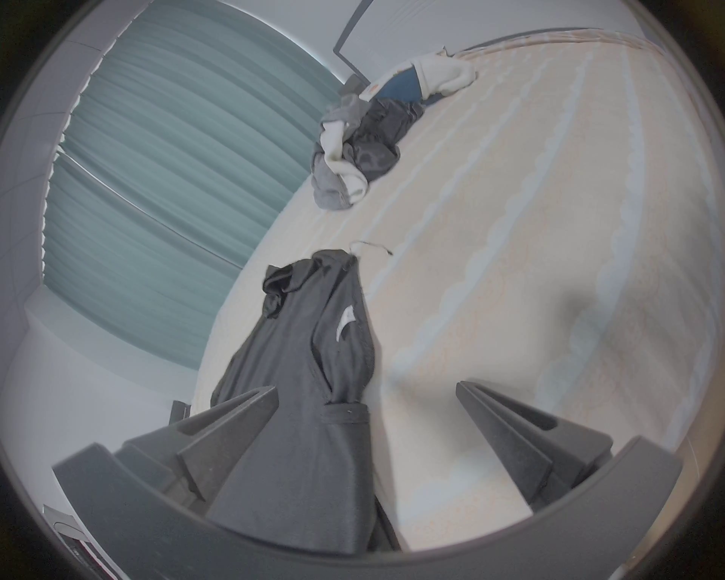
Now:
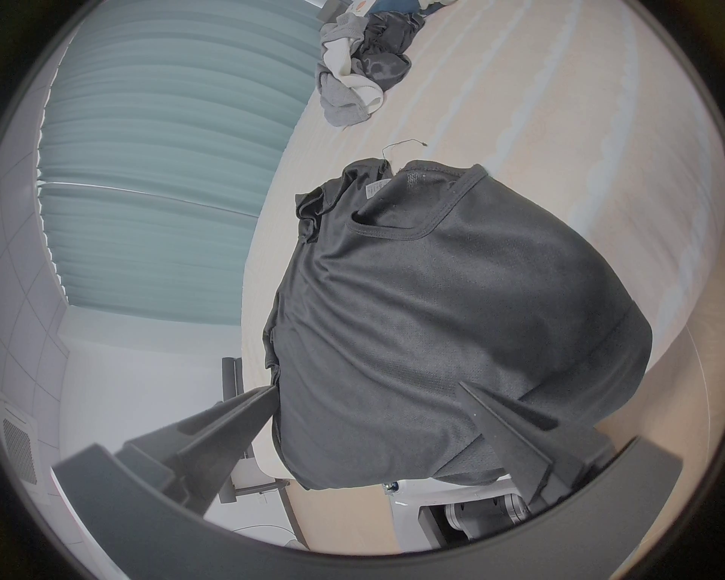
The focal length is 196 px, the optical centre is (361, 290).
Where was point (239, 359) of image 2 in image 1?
[189, 407]
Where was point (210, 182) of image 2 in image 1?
[206, 222]
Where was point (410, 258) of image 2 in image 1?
[351, 385]
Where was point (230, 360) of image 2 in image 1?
[181, 404]
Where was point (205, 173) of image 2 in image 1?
[203, 212]
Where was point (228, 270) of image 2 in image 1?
[201, 313]
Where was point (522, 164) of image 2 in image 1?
[489, 299]
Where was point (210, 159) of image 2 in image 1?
[211, 200]
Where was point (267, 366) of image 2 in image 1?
hidden
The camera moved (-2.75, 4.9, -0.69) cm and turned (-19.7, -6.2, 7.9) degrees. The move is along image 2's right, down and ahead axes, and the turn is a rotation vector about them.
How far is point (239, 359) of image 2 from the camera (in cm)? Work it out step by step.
In image 1: (189, 407)
Lens distortion: too large to triangulate
Estimated depth ≈ 216.8 cm
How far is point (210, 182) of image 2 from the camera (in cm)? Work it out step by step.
In image 1: (206, 222)
Lens distortion: too large to triangulate
Estimated depth ≈ 116.4 cm
